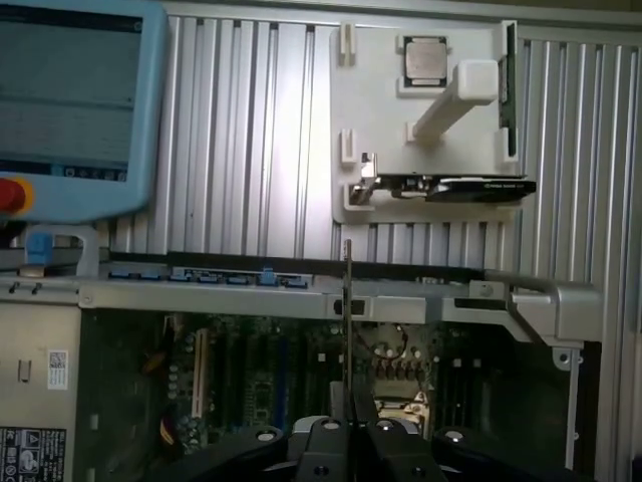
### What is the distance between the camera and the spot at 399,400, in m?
0.408 m

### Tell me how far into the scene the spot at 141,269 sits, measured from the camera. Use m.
0.377 m

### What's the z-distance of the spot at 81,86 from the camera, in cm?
38.6 cm

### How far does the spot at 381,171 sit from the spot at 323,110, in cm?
9.2 cm

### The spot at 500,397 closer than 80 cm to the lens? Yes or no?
yes

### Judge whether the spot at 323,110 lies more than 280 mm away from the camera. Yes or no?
yes

